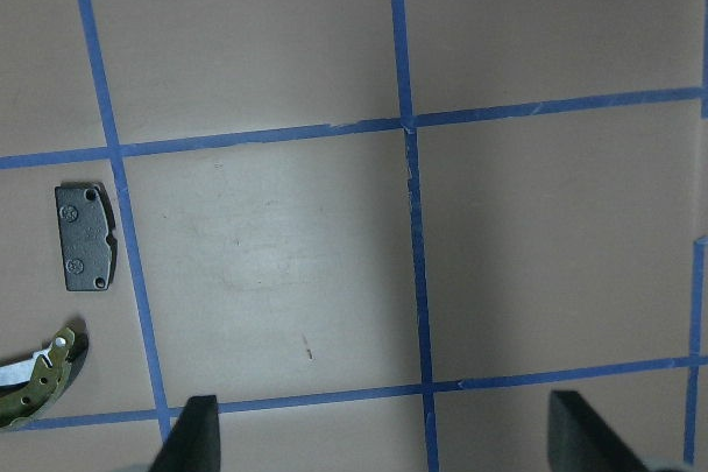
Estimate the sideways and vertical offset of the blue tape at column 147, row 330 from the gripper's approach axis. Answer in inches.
It's 7 inches to the left and 3 inches down in the gripper's frame.

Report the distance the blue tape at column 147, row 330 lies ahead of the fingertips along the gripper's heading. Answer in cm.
It's 30 centimetres.

